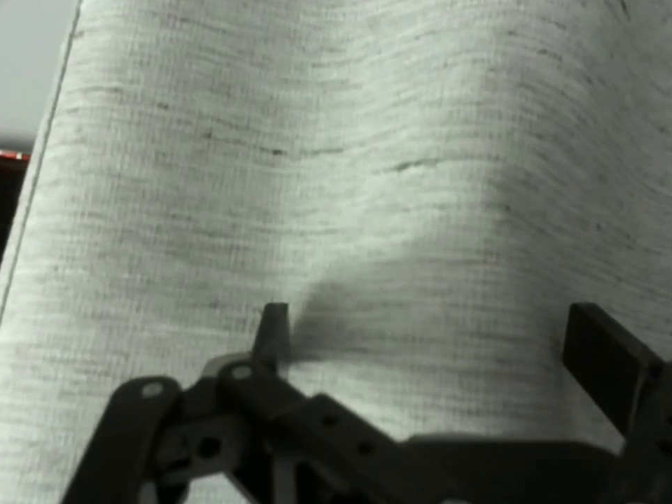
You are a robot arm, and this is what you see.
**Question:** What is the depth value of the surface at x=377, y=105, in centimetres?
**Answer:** I'd say 18.1 cm.

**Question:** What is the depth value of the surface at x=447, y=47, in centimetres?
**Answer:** Maybe 17.6 cm.

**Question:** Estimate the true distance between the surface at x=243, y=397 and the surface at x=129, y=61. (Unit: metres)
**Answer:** 0.128 m

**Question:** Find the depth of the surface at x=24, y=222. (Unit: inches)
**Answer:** I'd estimate 6.6 in.

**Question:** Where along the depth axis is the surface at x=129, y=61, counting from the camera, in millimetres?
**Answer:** Somewhere near 175 mm.

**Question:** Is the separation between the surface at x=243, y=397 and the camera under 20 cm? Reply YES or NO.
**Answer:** YES

